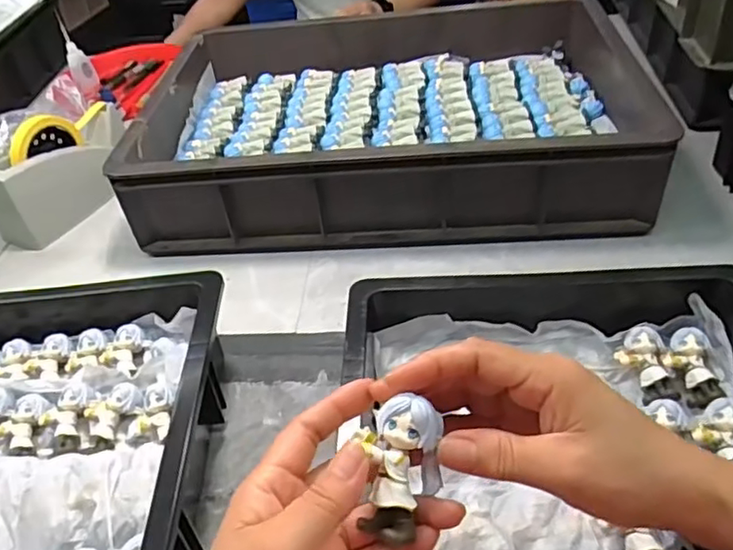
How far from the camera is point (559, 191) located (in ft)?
1.93

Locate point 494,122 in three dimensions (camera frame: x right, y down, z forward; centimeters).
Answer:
(14.6, -17.4, 70.1)

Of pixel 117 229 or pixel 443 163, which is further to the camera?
pixel 117 229

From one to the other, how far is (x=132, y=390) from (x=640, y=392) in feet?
1.25

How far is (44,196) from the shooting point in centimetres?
67.7

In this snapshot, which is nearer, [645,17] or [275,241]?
[275,241]

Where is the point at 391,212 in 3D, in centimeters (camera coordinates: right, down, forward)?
(2.6, -6.5, 63.0)

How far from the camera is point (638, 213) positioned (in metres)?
0.60

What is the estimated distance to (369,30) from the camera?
0.84 metres

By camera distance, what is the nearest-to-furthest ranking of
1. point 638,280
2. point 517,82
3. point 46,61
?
point 638,280 → point 517,82 → point 46,61

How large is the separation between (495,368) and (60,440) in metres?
0.34

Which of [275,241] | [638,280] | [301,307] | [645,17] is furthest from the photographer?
[645,17]

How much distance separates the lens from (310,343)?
1.841 feet

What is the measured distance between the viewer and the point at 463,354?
0.900ft

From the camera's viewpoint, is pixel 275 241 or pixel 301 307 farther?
pixel 275 241

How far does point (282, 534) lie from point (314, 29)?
76.0cm

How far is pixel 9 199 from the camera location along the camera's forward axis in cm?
64.6

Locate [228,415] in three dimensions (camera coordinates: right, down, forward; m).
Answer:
(-0.115, 0.117, 0.503)

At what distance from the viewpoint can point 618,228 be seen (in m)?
0.62

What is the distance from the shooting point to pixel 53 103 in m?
0.86

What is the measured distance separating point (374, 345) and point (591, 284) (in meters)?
0.18

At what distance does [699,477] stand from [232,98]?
718 millimetres

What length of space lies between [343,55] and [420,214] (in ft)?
1.14
